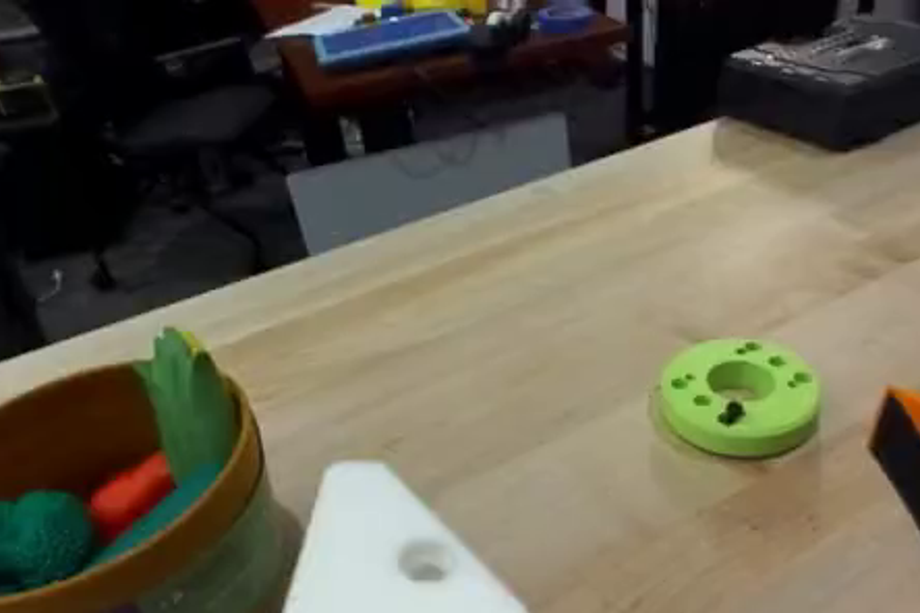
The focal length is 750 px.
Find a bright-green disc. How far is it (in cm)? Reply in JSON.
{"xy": [740, 386], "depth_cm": 45.0}
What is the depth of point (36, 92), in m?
2.33
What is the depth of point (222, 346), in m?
0.55
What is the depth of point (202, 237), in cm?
276.2
